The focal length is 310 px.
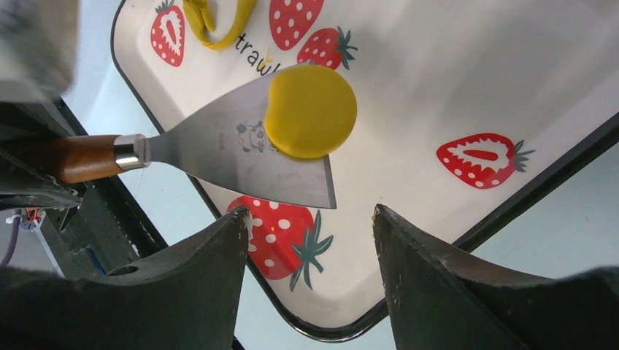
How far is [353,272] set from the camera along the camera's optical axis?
0.667ft

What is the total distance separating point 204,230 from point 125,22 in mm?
294

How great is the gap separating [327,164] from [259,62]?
0.392ft

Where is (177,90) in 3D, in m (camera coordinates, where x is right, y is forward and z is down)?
(-0.121, 0.282, -0.078)

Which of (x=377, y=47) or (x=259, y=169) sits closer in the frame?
(x=259, y=169)

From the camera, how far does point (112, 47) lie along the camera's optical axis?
0.997 feet

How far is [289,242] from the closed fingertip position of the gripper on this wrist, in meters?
0.08

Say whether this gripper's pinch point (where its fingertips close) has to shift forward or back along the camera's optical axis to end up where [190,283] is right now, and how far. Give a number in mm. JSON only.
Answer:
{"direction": "back", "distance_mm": 73}

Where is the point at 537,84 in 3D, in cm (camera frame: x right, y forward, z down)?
(11.5, 15.8, -4.7)

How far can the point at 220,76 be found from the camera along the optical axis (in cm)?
25.8

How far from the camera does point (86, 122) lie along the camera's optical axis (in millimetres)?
361

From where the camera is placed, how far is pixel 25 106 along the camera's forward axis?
0.472 ft

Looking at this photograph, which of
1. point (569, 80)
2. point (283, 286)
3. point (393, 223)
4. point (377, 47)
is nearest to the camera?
point (393, 223)

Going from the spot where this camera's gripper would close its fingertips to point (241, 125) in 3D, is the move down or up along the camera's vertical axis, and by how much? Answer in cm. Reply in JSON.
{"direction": "up", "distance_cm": 4.4}

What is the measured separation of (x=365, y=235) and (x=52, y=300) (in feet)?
0.57

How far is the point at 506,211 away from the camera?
0.15m

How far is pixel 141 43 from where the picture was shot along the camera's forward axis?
306 mm

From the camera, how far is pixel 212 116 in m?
0.17

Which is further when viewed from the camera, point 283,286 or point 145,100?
point 145,100

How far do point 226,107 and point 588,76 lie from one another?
180 mm

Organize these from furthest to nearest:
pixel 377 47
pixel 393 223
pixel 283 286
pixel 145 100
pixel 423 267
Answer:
pixel 145 100 > pixel 283 286 > pixel 377 47 > pixel 393 223 > pixel 423 267

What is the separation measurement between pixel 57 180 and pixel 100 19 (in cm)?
27.8

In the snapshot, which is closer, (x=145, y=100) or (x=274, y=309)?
(x=274, y=309)

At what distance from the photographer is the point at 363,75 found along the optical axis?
0.20 meters

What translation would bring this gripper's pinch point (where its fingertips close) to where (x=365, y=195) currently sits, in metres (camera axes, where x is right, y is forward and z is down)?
(0.034, 0.051, -0.005)

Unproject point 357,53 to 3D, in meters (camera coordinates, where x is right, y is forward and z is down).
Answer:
(0.029, 0.203, -0.080)

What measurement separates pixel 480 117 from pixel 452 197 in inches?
1.80
